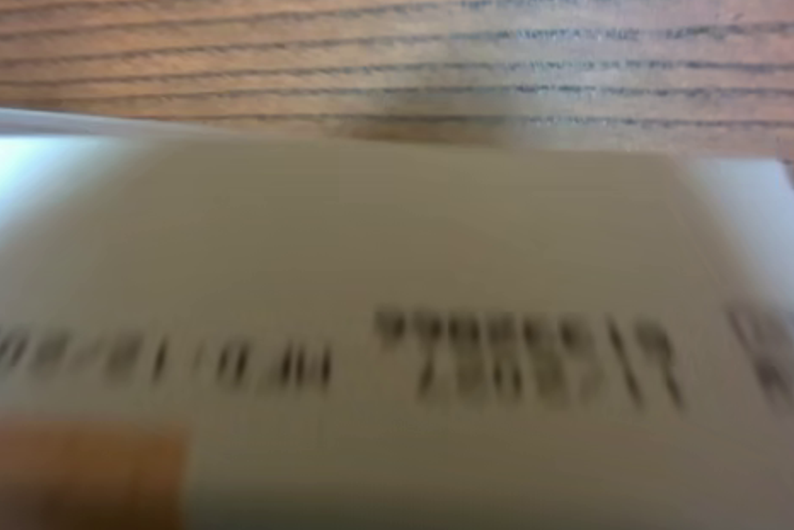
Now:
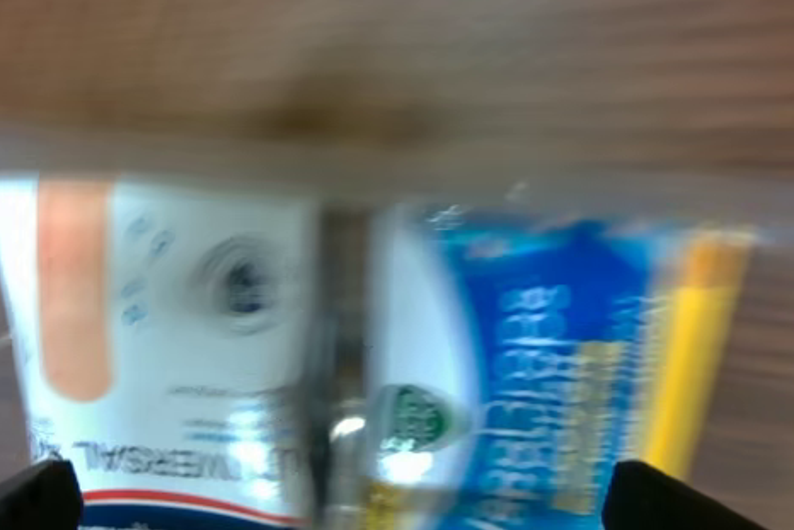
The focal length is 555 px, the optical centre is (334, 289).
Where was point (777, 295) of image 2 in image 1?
out of view
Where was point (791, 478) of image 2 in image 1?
out of view
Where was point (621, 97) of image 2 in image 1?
out of view
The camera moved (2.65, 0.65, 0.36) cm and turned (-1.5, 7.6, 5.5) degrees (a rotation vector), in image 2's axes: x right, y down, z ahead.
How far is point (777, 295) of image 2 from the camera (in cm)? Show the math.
Match in image 1: out of view, so can't triangulate
Depth by eye ≈ 16.1 cm
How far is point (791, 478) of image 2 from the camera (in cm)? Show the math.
Match in image 1: out of view, so can't triangulate
Depth by eye ≈ 17.6 cm
